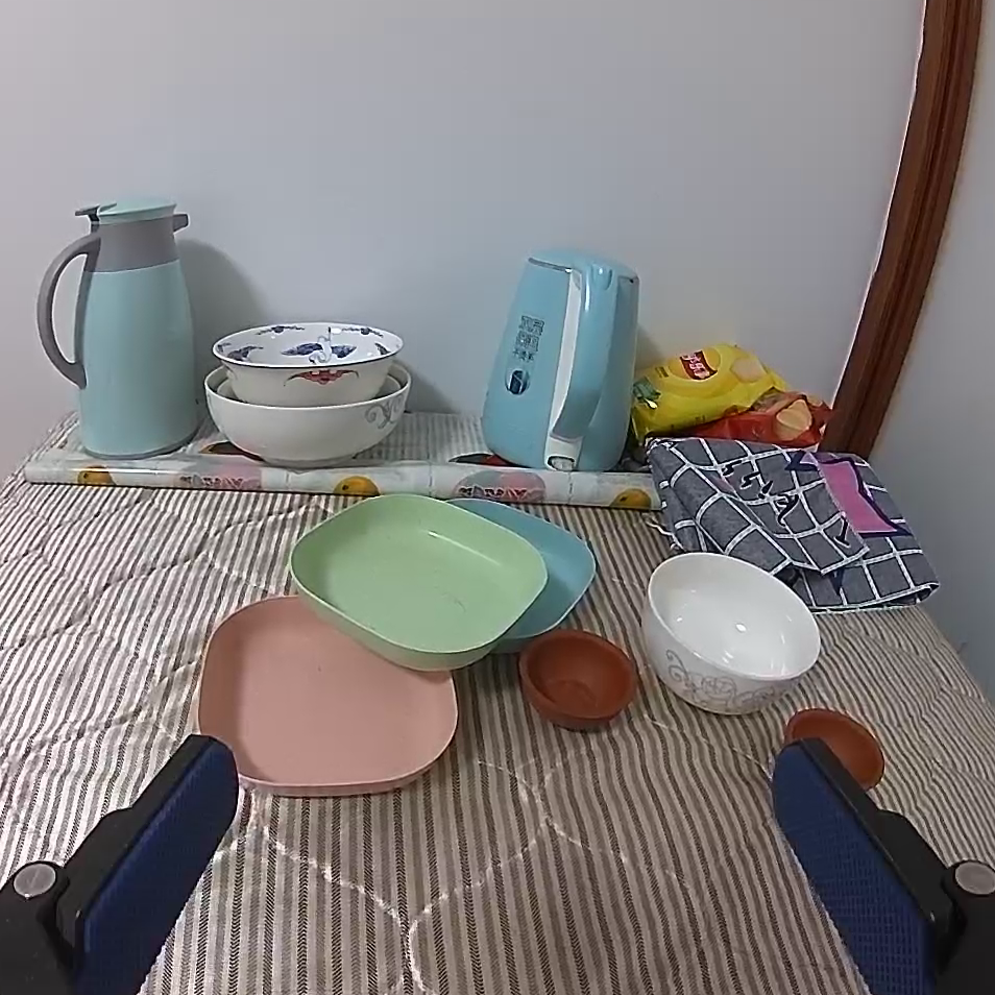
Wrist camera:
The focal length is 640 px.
### If someone said the teal jug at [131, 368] is to the right of the blue kettle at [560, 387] in this photo, would they be right?
no

### If a tracker's offset is estimated x minus true x (rightward positive), and it put the estimate on the blue kettle when the truth was the teal jug, is the offset negative or positive?
positive

### If someone looks at this photo as it is, which side, left or right, should they search for the pink plate at [306, 707]?
left

